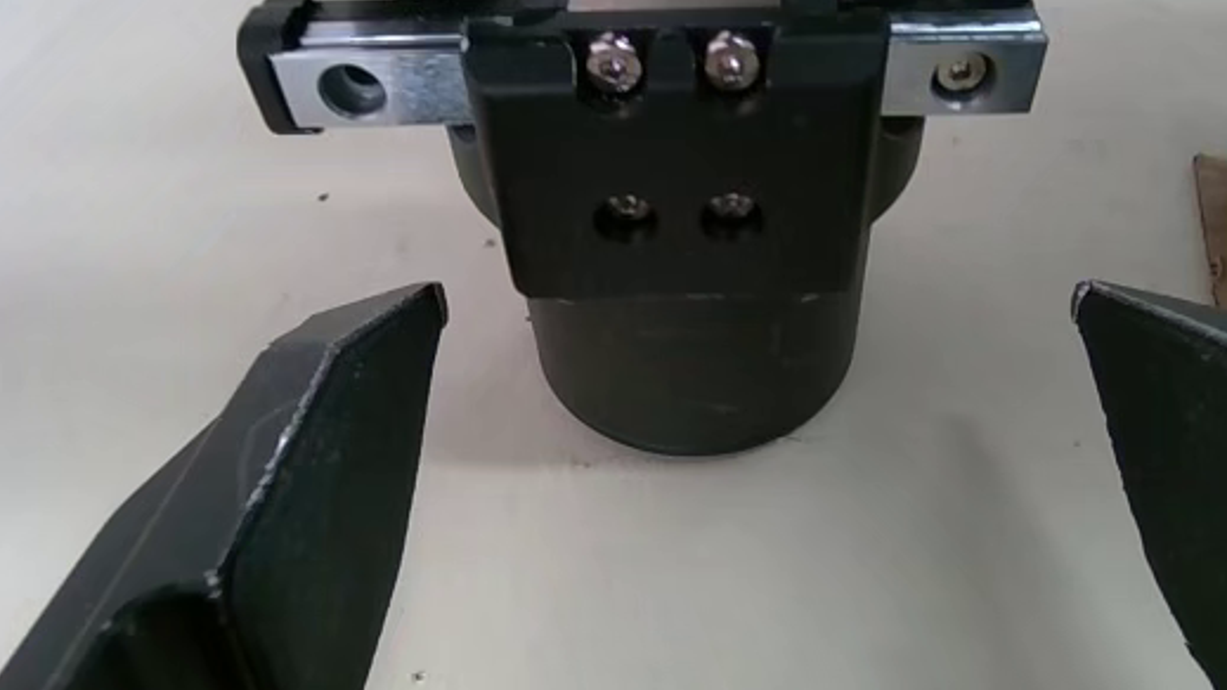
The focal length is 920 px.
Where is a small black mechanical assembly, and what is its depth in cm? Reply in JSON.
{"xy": [682, 38], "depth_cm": 7.5}
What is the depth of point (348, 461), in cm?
7.4
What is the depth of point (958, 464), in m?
0.12
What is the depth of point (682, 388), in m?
0.11
